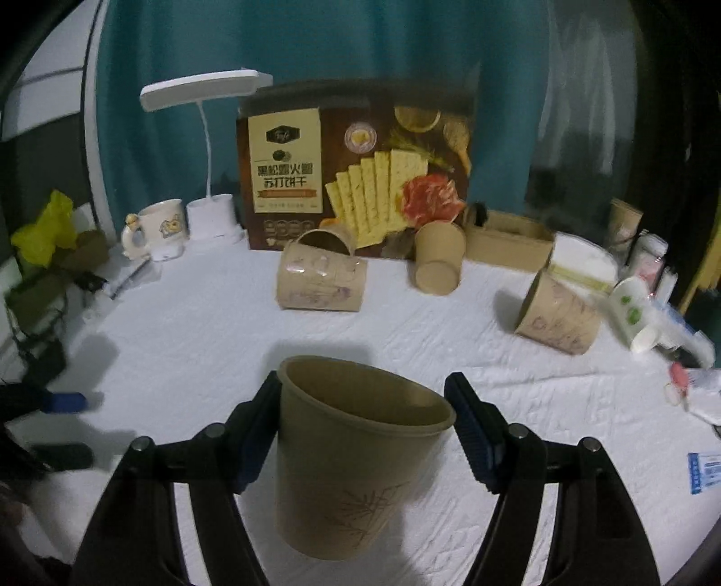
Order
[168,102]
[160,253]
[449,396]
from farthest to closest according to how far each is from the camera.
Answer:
1. [160,253]
2. [168,102]
3. [449,396]

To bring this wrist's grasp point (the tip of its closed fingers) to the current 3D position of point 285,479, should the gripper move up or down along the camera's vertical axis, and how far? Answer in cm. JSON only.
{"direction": "down", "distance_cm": 2.9}

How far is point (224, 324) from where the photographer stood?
0.272 metres

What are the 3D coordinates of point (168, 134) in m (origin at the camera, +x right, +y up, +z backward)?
(-0.438, 0.371, -0.412)

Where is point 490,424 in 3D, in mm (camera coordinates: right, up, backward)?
(41, -40, -77)

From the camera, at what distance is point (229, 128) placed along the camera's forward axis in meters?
0.412

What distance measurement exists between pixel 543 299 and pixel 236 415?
256 millimetres

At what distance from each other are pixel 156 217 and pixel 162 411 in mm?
383

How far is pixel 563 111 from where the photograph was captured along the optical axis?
57.1 cm

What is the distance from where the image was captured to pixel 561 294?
0.718ft

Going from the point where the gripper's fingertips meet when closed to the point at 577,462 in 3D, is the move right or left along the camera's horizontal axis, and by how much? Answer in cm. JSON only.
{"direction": "right", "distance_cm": 6.5}

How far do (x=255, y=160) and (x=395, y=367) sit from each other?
1.104 feet

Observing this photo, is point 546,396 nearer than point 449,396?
No

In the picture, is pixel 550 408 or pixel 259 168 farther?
pixel 259 168

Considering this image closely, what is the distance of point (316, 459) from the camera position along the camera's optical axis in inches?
2.96

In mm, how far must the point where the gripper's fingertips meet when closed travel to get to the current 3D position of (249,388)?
130

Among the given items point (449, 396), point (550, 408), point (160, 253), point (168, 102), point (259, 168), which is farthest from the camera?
point (160, 253)

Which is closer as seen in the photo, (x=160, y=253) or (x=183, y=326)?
(x=183, y=326)

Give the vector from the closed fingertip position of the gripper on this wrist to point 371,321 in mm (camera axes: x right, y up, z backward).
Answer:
(6, 16, -155)

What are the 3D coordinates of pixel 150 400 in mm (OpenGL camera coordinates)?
(-191, -89, -180)

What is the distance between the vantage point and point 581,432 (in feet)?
0.524

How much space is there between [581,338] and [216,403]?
1.114 ft

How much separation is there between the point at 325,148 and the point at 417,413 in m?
0.331

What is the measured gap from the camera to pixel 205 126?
0.313m

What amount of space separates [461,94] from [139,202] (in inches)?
29.52

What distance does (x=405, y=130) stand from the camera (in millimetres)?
294

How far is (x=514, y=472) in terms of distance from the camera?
5.5 centimetres
